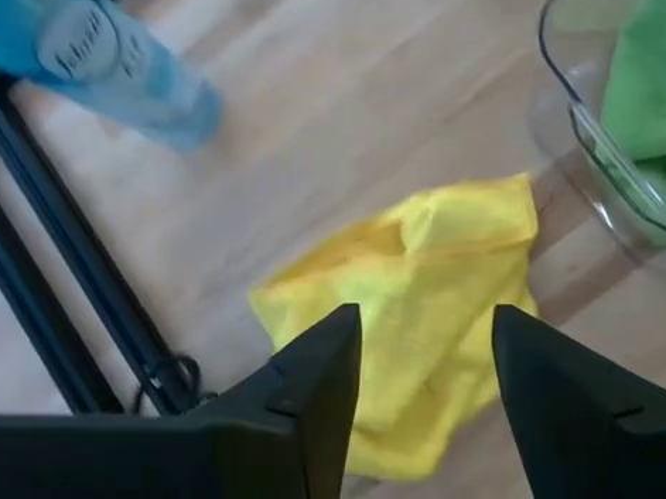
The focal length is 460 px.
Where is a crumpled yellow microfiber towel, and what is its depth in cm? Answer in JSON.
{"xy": [402, 293], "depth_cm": 26.2}
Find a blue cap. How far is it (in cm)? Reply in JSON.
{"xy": [106, 54], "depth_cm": 24.1}
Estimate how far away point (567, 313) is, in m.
0.293
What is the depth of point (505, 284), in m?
0.275
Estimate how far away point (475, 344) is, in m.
0.272
